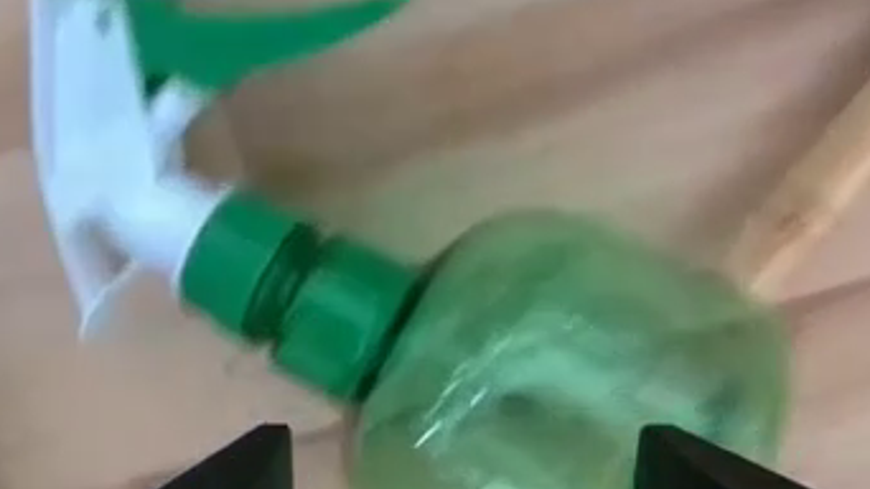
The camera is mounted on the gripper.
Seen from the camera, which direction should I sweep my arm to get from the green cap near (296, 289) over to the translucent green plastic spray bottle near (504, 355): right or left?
right

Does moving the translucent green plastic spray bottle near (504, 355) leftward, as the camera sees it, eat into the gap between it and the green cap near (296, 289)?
yes

